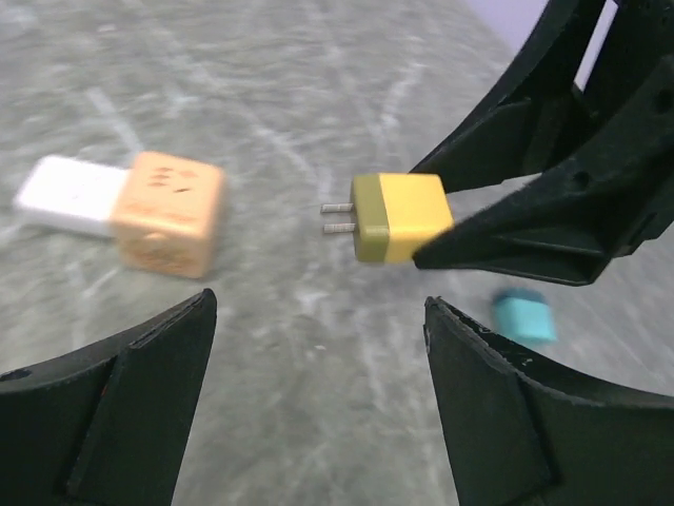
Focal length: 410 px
Is the camera closer to the adapter at pixel 170,211 than to the yellow plug at pixel 400,218?
=> No
Could you work out the distance between the adapter at pixel 170,211 and point 125,181? Report lengths in m. Roughly is fine. Reply in plain English.
=> As the crow flies, the adapter at pixel 170,211 to point 125,181 is 0.03 metres.
Camera-to-point 399,455 range? Report lengths in m. Roughly is fine. Reply in plain English.
=> The photo places point 399,455 at a depth of 0.27 metres.
When you look at this photo, can you tell me which of the two, point 272,26 or point 118,283, is positioned farther away from the camera that took it? Reply in plain English.
=> Of point 272,26 and point 118,283, the more remote from the camera is point 272,26.
Depth reading at point 264,133? Report lengths in m. Roughly is fine. Reply in plain English.
=> Seen from the camera, point 264,133 lies at a depth of 0.38 metres.
What's the depth to point 349,25? Report lengths in m. Roughly is fine. Reply in plain English.
=> The z-distance from the camera to point 349,25 is 0.54 metres.
